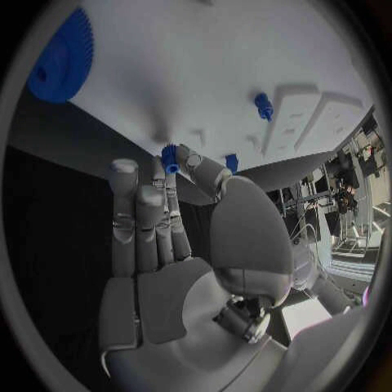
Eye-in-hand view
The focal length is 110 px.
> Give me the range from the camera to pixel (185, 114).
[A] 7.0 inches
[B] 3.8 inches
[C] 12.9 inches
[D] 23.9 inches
[B]
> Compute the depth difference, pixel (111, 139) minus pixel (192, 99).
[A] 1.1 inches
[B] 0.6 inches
[A]
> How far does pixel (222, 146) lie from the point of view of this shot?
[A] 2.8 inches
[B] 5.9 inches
[B]
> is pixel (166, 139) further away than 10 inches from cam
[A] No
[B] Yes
[A]
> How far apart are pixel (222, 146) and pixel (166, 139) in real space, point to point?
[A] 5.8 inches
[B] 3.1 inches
[B]
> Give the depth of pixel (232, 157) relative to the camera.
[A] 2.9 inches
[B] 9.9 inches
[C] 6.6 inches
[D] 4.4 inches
[C]
